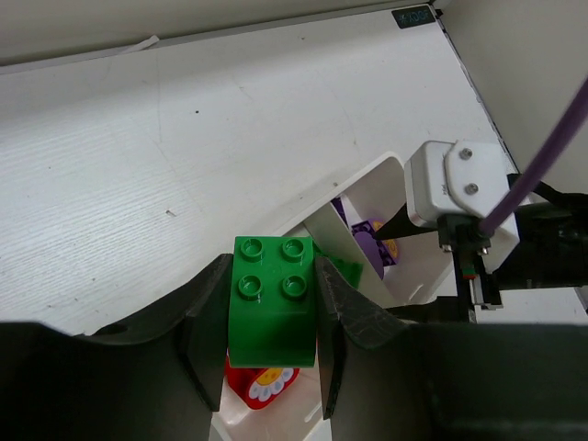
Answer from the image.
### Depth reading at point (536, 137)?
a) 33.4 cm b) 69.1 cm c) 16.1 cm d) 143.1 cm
b

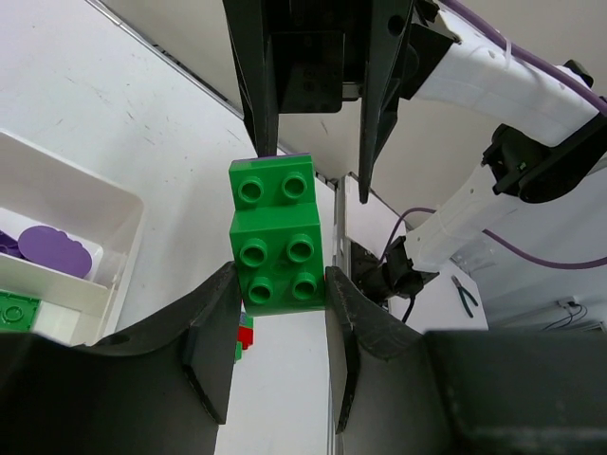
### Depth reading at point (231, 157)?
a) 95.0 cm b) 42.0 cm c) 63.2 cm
c

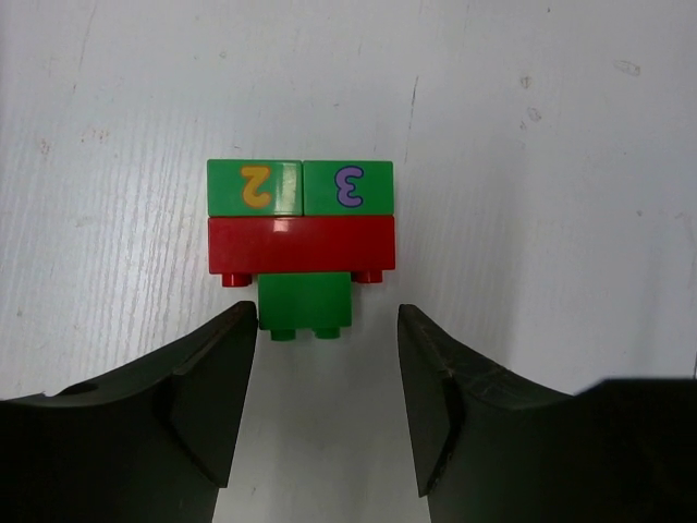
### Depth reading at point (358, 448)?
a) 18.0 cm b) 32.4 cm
a

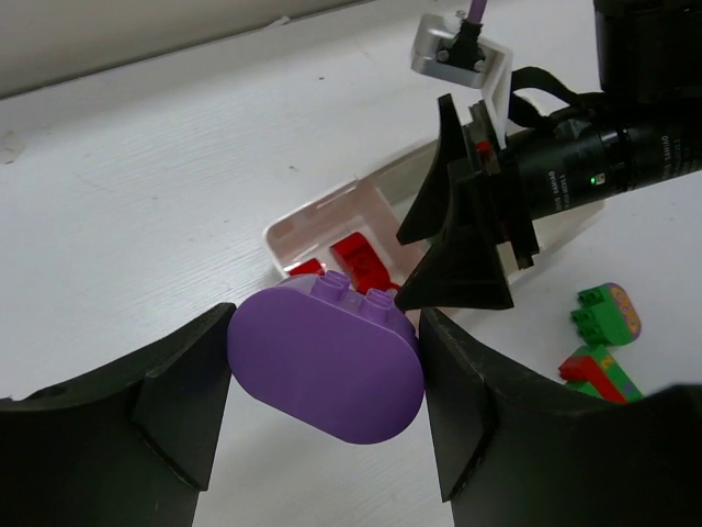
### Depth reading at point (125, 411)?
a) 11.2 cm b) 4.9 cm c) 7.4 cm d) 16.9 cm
c

